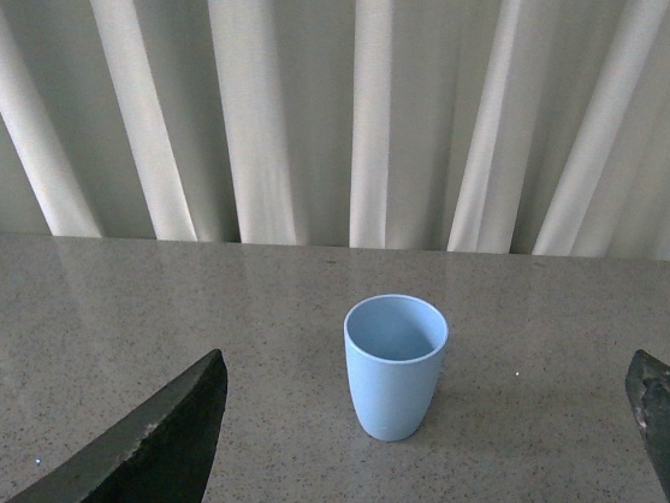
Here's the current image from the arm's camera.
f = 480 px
Please estimate how far the blue cup @ 395,332 lies ahead of the gripper tips along its pointing axis. (Unit: inches) Number only.
9.8
